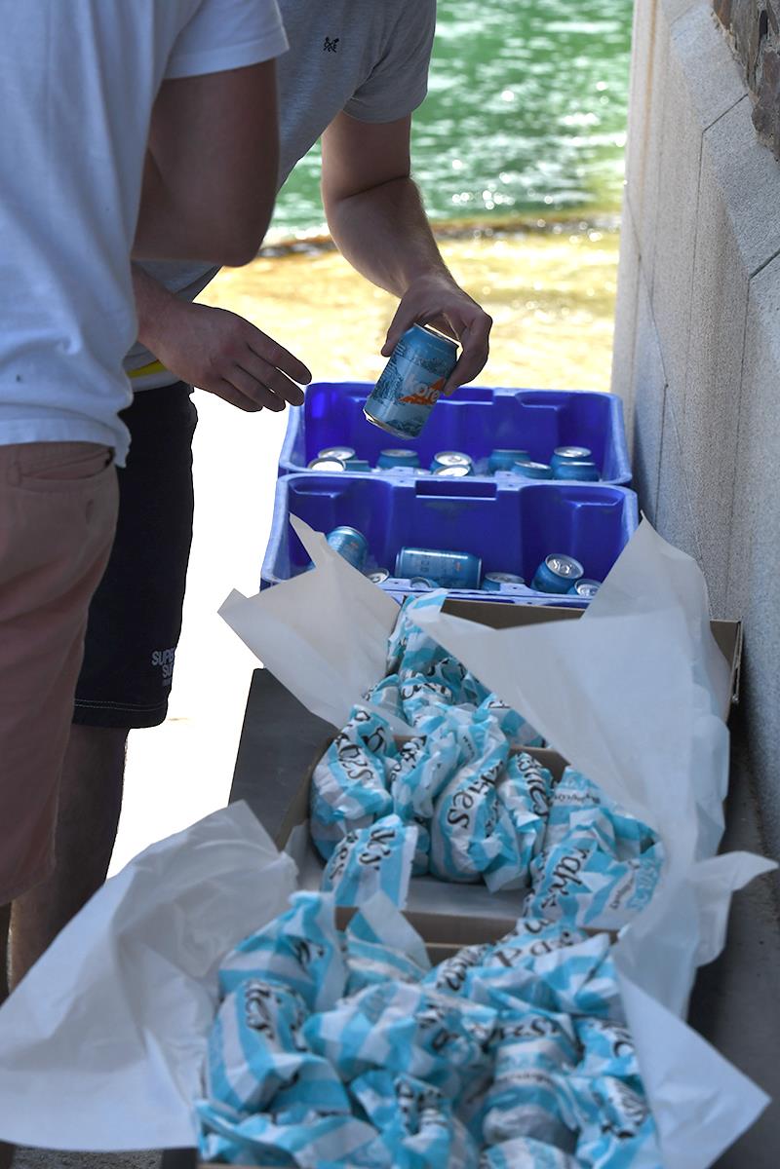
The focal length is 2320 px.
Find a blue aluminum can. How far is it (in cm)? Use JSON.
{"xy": [411, 382], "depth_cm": 238.5}
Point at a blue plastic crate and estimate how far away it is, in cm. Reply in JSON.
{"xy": [455, 524], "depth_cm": 307.2}
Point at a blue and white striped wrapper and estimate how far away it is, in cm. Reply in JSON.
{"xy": [404, 1034], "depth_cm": 167.9}
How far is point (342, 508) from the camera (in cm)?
309.9
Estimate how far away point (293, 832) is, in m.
1.990
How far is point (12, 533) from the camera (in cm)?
180.0
